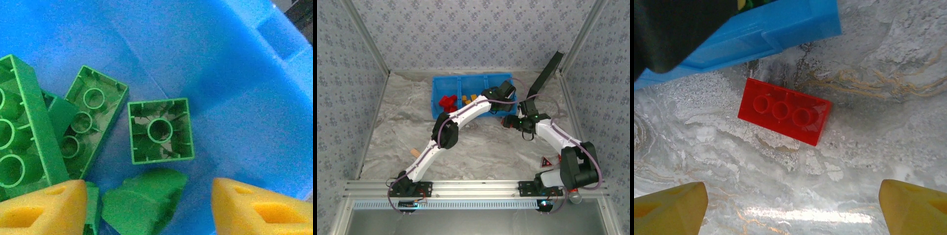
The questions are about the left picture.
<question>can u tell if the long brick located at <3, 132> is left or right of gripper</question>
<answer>Left.</answer>
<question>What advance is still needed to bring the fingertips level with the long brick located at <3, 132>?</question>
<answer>19 millimetres.</answer>
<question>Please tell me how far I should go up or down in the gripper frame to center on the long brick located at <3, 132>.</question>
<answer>15 millimetres up.</answer>
